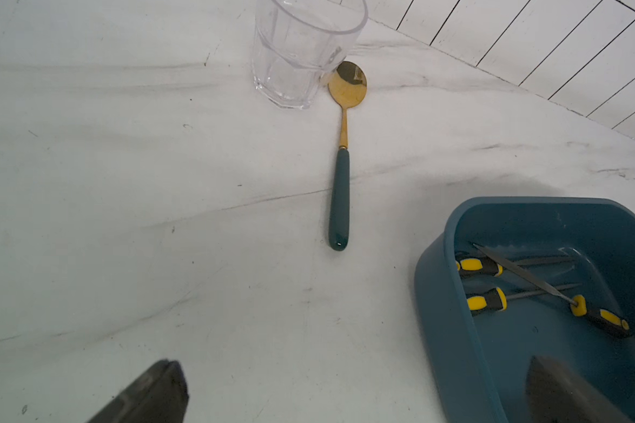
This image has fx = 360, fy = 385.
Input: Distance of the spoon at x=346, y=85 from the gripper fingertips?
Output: approx. 10.9in
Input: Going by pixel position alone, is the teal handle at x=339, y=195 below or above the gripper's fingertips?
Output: above
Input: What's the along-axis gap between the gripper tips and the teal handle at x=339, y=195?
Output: approx. 7.1in
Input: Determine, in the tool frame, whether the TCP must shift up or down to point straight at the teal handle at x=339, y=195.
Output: down
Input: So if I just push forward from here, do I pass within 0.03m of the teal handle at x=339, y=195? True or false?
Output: false
